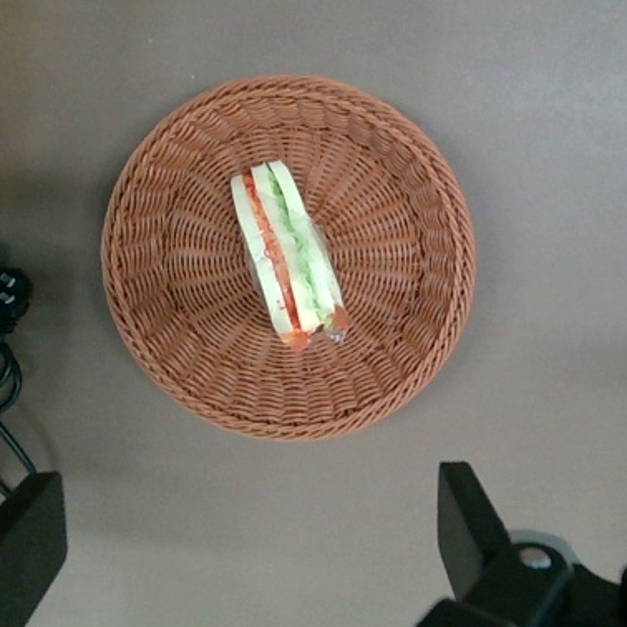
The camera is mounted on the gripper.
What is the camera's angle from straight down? 18 deg
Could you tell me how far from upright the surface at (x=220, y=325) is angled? 88 deg
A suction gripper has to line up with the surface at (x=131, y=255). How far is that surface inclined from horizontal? 60 deg
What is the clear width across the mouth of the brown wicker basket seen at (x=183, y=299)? 27.3 centimetres
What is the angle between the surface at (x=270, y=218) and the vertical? 40 deg
